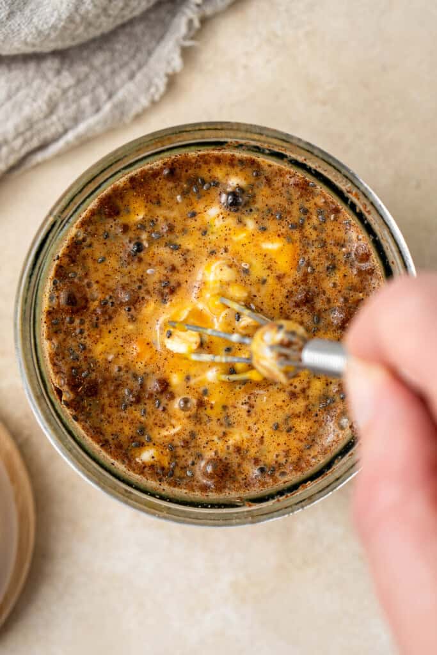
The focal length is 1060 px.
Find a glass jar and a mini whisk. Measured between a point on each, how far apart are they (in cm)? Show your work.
Glass jar: pixel (67, 217), depth ≈ 25.3 cm
Mini whisk: pixel (273, 348), depth ≈ 20.0 cm
Offset across the image ≈ 5.6 cm
Depth offset = 25.3 - 20.0 = 5.3 cm
Straight-line distance = sqrt(offset across the image^2 + depth offset^2) = sqrt(5.6^2 + 5.3^2) = 7.7 cm
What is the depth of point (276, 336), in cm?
20.0
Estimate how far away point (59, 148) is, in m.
0.276
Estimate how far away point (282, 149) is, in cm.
25.0
